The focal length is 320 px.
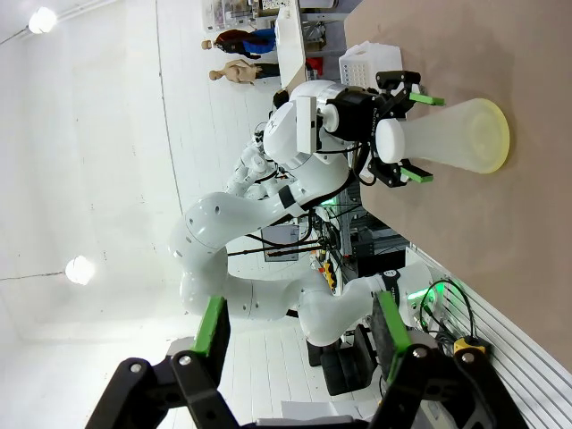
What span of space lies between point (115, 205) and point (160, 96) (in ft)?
5.119

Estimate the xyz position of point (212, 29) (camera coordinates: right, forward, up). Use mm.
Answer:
(-911, 3419, 2299)

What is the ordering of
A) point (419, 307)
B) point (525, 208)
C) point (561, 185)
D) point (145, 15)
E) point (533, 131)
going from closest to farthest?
point (561, 185), point (533, 131), point (525, 208), point (419, 307), point (145, 15)

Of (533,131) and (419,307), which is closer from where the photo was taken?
(533,131)

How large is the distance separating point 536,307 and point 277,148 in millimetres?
456

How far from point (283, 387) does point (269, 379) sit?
0.543 feet

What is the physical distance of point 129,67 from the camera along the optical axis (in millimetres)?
3422

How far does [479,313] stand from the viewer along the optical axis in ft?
2.108

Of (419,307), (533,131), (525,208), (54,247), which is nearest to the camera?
(533,131)

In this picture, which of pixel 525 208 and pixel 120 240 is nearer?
pixel 525 208

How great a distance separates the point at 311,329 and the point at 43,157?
4538 mm

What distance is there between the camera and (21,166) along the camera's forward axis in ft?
11.344

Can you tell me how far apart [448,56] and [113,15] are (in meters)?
4.338

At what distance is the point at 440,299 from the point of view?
805mm

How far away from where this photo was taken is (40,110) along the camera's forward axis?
331.9 centimetres

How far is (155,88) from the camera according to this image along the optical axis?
358.0 cm

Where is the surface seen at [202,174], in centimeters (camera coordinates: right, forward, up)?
(-108.8, 405.1, 56.5)

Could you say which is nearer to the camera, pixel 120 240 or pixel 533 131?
pixel 533 131

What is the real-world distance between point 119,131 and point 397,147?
13.531 feet

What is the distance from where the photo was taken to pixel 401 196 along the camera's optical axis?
71.0 cm

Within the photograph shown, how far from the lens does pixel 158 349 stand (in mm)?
3428

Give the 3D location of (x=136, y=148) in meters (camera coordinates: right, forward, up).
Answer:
(-1.923, 3.770, 0.891)

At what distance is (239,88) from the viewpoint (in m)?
3.752
